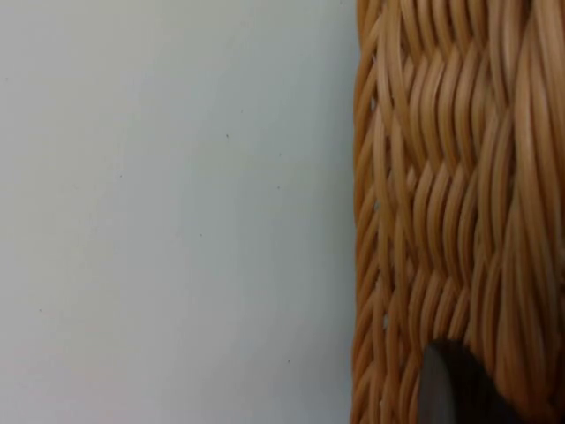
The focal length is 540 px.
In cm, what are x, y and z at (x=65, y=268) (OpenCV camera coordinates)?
(-8.6, 1.8, 21.4)

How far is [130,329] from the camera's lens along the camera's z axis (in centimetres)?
23.2

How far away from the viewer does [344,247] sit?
0.978 ft

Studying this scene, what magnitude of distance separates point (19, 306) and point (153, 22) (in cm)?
12.5

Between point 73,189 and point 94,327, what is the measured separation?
57mm

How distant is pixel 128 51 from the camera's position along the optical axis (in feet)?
0.727

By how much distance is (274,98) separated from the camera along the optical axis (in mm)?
265

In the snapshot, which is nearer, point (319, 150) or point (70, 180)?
point (70, 180)

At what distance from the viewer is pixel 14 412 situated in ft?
0.682

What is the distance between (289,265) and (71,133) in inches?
4.81

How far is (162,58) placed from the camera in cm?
23.0

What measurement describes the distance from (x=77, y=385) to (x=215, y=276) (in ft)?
0.240

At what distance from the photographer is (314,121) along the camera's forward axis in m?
0.279

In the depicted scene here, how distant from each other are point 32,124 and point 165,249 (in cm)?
7.3

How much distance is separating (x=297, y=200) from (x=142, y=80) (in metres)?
0.096

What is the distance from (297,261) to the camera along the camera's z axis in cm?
28.1

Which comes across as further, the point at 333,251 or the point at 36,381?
the point at 333,251

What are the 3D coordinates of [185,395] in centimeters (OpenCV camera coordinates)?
(-4.6, 8.0, 25.0)

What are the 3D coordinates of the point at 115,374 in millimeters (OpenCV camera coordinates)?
(-72, 65, 230)

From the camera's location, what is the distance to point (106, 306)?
225 millimetres
